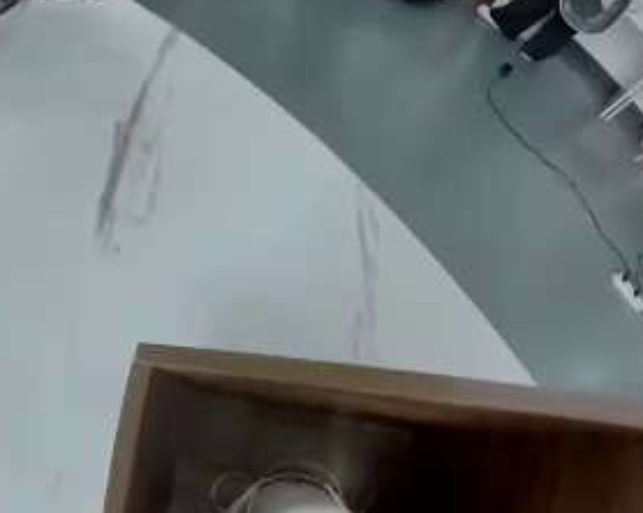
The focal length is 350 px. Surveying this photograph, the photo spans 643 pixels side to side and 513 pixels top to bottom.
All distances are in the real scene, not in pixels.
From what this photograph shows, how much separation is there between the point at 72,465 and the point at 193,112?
198 millimetres

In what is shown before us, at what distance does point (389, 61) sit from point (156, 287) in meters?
1.746

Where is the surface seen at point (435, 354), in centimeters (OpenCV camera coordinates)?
(5.8, 4.7, 16.8)

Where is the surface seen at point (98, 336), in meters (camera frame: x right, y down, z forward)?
(-0.100, 0.030, 0.138)

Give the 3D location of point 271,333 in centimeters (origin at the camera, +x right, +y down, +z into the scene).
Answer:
(-2.3, 3.4, 15.5)

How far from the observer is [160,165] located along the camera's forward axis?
185 millimetres

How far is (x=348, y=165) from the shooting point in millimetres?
1266

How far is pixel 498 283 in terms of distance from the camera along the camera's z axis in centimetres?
120.1

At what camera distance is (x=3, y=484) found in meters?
0.097

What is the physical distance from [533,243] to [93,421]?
5.038 feet

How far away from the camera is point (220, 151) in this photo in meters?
0.196

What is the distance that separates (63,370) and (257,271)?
10.1cm

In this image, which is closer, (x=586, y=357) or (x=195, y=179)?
(x=195, y=179)

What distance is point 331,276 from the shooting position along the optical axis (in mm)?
175

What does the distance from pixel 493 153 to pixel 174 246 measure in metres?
1.611

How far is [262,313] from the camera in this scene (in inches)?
6.25

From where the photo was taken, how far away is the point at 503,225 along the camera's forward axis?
4.342 ft

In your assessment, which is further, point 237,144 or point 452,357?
point 237,144

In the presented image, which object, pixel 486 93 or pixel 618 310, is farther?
pixel 486 93

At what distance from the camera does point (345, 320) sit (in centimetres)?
16.6

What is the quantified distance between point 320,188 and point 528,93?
2.157m

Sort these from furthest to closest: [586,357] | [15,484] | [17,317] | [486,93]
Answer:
1. [486,93]
2. [586,357]
3. [17,317]
4. [15,484]

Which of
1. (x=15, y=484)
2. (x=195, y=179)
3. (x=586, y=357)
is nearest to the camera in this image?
(x=15, y=484)
